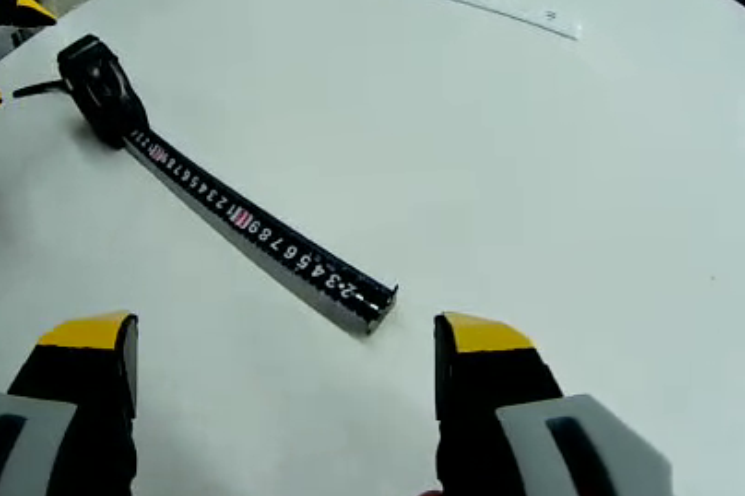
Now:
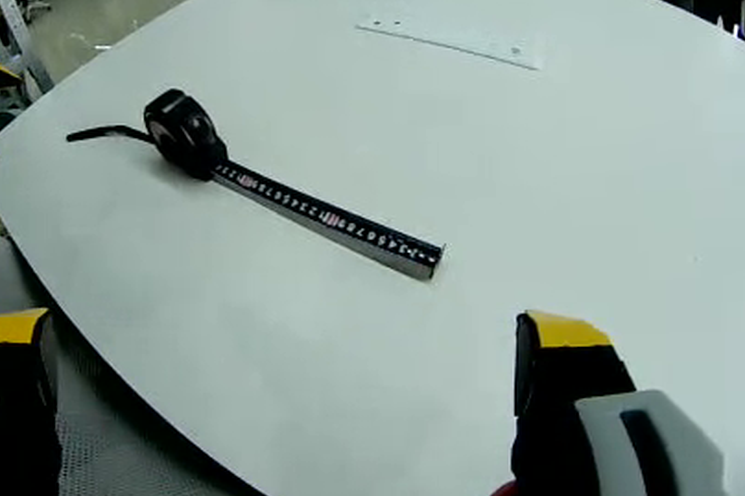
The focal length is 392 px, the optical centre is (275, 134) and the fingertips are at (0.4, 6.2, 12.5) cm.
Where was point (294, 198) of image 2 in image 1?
[203, 182]
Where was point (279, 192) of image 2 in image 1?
[188, 172]
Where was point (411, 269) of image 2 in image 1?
[339, 315]
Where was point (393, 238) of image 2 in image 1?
[321, 262]
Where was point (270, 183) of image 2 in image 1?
[180, 159]
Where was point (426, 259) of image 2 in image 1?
[366, 304]
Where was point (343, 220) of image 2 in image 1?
[257, 222]
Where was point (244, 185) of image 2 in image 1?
[153, 158]
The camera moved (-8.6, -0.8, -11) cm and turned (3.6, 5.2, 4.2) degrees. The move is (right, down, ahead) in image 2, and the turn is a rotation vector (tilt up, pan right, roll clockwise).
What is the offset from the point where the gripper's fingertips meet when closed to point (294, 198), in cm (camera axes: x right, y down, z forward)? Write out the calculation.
Match in image 1: (203, 182)
Lens distortion: small
Corrected for the turn = (203, 182) rotated by (-3.6, -5.2, -4.2) degrees = (169, 215)
Disparity in x = 169 - 294 = -125 px
Pixels from centre = 169 - 275 = -106 px
Depth = (focal length * move right - pixels from centre * move ahead) / disparity = (392 * (-8.6) - (-106) * (-11)) / (-125) = (-3371.2 - 1166) / (-125) = -4537.2 / (-125) = 36.3 cm
Right of the camera = (x - centre x) * depth / focal length = (294 - 275) * 36.3 / 392 = 1.8 cm
Down from the camera = (y - centre y) * depth / focal length = (198 - 134) * 36.3 / 392 = 5.9 cm
From the fingertips = (right, down, depth) - fingertips = (1.8, 5.9, 36.3) - (0.4, 6.2, 12.5) = (1.4, -0.3, 23.8) cm
Between the fingers? no
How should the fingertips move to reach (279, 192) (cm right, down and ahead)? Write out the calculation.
Match in image 1: (188, 172)
Lens distortion: small
Corrected for the turn = (188, 172) rotated by (-3.6, -5.2, -4.2) degrees = (153, 206)
Disparity in x = 153 - 279 = -126 px
Pixels from centre = 153 - 275 = -122 px
Depth = (focal length * move right - pixels from centre * move ahead) / disparity = (392 * (-8.6) - (-122) * (-11)) / (-126) = (-3371.2 - 1342) / (-126) = -4713.2 / (-126) = 37.4 cm
Right of the camera = (x - centre x) * depth / focal length = (279 - 275) * 37.4 / 392 = 0.4 cm
Down from the camera = (y - centre y) * depth / focal length = (192 - 134) * 37.4 / 392 = 5.5 cm
From the fingertips = (right, down, depth) - fingertips = (0.4, 5.5, 37.4) - (0.4, 6.2, 12.5) = (0.0, -0.7, 24.9) cm
Between the fingers? no
